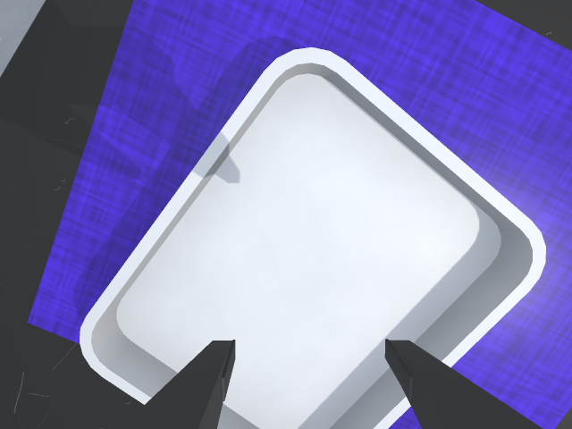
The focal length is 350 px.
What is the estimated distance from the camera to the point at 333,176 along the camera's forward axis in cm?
23.7

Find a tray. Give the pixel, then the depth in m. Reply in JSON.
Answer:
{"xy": [315, 257], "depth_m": 0.250}

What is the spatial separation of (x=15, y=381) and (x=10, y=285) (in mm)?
83

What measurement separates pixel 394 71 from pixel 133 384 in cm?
26.9

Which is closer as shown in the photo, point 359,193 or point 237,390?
point 359,193

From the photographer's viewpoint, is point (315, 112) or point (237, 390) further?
point (237, 390)

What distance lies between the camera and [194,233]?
0.814 feet

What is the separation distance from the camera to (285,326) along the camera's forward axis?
0.26 metres

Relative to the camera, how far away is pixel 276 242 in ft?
0.81

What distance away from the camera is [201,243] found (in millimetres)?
250

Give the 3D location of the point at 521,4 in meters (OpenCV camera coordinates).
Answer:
(0.144, -0.129, 0.216)

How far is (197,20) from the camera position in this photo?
221 mm

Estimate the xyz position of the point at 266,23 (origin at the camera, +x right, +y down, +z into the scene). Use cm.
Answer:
(-1.2, -11.9, 22.1)

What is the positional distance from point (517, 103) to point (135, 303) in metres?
0.30

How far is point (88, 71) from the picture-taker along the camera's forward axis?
23.0 cm

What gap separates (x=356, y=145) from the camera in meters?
0.23

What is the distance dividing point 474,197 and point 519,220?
2.8 centimetres

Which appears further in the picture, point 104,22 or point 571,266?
point 571,266
